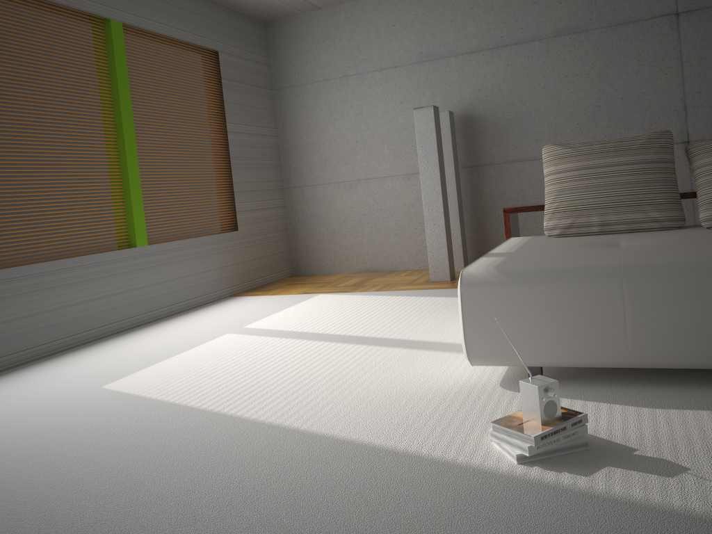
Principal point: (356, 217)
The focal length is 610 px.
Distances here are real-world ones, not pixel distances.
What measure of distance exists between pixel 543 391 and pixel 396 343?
5.69 ft

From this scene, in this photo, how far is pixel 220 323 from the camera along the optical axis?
194 inches

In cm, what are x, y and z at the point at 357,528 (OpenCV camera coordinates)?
(0, 85, 168)

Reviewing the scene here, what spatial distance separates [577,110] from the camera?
20.4 feet

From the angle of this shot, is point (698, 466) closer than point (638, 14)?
Yes

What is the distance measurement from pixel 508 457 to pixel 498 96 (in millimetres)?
5065

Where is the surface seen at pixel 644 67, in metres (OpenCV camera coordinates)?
(2.80, -1.46, 5.96)

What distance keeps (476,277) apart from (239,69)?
4.96 m

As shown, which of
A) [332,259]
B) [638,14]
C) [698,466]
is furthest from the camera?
[332,259]

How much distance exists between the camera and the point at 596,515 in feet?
5.32

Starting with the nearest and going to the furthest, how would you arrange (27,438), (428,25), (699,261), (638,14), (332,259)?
1. (699,261)
2. (27,438)
3. (638,14)
4. (428,25)
5. (332,259)

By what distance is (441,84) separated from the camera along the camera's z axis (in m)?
6.76

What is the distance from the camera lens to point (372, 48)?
7036 millimetres

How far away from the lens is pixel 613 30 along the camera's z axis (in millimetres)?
6049

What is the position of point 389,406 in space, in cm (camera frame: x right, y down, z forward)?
(14, 80, 261)

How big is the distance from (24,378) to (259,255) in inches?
133

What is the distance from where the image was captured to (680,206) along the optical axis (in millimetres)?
3575

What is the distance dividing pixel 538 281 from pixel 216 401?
5.22 feet

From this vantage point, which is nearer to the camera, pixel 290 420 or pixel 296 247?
pixel 290 420

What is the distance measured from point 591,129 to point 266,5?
3.76m

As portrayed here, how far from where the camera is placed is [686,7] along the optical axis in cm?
579

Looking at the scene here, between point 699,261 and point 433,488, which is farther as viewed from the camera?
point 699,261

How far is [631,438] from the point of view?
2061mm
